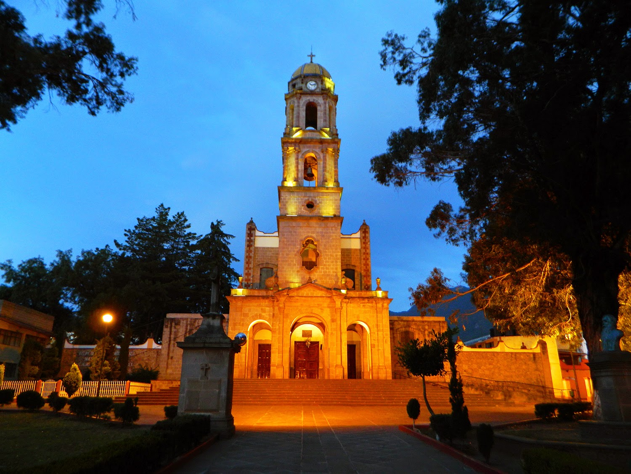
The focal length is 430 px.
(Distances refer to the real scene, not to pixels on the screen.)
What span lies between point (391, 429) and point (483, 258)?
873 centimetres

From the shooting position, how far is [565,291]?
52.4 feet

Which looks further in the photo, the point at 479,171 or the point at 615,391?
the point at 479,171

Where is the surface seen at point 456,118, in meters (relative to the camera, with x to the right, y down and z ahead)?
(4.49, -3.77, 13.52)

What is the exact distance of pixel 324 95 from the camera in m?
34.6

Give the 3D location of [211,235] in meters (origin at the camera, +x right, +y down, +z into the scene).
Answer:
(-11.30, -0.14, 46.12)

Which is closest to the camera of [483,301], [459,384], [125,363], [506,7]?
[459,384]

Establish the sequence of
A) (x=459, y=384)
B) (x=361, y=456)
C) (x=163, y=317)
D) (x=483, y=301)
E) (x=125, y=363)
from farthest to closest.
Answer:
(x=163, y=317), (x=125, y=363), (x=483, y=301), (x=459, y=384), (x=361, y=456)

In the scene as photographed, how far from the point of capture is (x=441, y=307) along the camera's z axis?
20500 mm

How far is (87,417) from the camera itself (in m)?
13.0

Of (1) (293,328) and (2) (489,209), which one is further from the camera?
(1) (293,328)

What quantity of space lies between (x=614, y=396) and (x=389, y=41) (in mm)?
11585

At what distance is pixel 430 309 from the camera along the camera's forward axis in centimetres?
1961

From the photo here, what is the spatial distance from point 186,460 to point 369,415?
34.5 feet

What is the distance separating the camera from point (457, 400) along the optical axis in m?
9.48

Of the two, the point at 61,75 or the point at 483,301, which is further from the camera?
the point at 483,301

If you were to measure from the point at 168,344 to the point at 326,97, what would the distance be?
2240cm

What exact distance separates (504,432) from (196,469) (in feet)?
24.0

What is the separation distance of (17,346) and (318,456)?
95.7 ft

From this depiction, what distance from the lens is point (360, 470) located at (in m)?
7.03

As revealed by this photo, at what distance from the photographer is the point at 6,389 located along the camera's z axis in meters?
15.2

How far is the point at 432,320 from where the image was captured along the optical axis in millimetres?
31156

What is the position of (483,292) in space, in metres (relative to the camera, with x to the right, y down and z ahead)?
(7.59, 2.48, 19.16)
